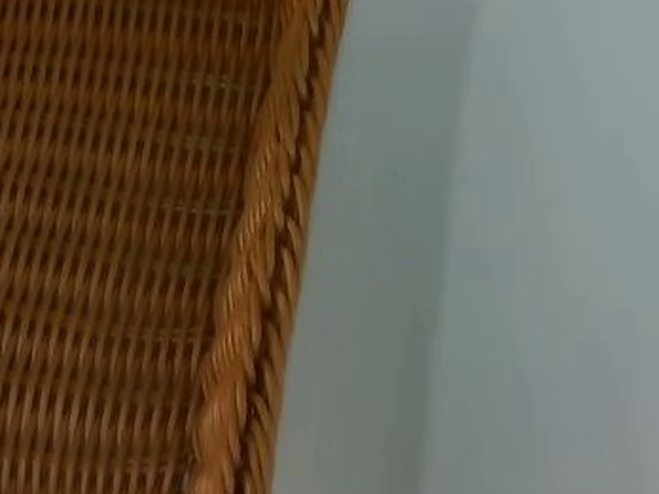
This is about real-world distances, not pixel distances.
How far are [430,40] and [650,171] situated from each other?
0.321ft

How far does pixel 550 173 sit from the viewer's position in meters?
0.437

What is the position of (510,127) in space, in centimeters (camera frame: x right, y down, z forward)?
(6.8, -4.5, 44.5)

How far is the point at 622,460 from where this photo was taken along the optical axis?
39.2 centimetres

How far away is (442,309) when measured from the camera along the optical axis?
414 millimetres

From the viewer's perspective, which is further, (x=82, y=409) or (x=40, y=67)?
(x=40, y=67)

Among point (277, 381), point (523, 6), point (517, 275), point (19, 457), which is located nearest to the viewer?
point (277, 381)

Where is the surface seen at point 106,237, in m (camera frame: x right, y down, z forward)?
(-0.079, -0.003, 0.408)

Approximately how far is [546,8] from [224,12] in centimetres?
12.8

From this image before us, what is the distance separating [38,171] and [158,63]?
2.43 inches

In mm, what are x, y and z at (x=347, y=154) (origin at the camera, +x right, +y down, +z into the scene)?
(7, -35, 439)

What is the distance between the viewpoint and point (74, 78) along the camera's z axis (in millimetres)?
435

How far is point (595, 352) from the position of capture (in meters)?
0.408

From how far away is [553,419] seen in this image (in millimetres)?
398

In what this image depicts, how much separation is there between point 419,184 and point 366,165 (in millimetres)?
21

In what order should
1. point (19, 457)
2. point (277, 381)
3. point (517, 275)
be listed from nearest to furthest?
point (277, 381)
point (19, 457)
point (517, 275)

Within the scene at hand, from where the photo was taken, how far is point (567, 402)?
400 mm

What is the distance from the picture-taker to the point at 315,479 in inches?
15.27

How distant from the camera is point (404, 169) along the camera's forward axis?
437 millimetres

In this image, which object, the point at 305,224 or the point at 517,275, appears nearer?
the point at 305,224

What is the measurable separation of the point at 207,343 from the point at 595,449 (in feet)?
0.446

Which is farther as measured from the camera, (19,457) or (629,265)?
(629,265)

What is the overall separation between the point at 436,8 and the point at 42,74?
6.19 inches
